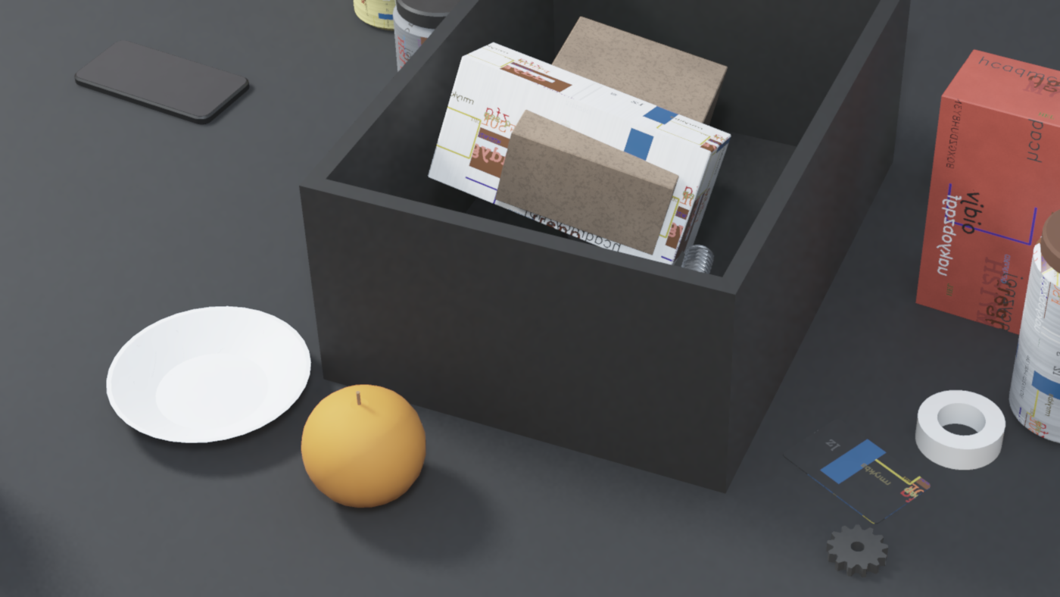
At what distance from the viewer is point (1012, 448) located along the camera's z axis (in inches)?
52.54

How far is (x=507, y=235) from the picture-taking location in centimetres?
125.2

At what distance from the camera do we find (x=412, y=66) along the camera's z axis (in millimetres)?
1404

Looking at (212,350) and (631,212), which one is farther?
(212,350)

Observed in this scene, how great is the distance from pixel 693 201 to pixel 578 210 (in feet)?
0.257

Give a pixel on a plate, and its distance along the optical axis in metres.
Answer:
[208, 374], 1.408 metres

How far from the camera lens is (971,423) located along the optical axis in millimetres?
1349

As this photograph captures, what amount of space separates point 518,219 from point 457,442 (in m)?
0.247

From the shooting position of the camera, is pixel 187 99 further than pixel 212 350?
Yes

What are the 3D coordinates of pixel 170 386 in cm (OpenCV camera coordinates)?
(-25.3, 6.2, 140.0)

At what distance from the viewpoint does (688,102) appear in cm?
140.1

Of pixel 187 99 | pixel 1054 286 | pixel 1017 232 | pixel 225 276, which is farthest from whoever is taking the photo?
pixel 187 99

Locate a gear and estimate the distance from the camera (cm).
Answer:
(852, 558), 125.2 cm

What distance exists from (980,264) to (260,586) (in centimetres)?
54.8

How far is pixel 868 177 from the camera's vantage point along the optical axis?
1.509m

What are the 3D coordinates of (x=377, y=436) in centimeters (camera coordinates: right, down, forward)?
(-9.7, 8.7, 126.3)

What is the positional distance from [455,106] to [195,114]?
0.364 metres

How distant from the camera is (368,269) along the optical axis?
4.330 ft

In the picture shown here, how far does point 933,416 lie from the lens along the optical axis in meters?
1.333
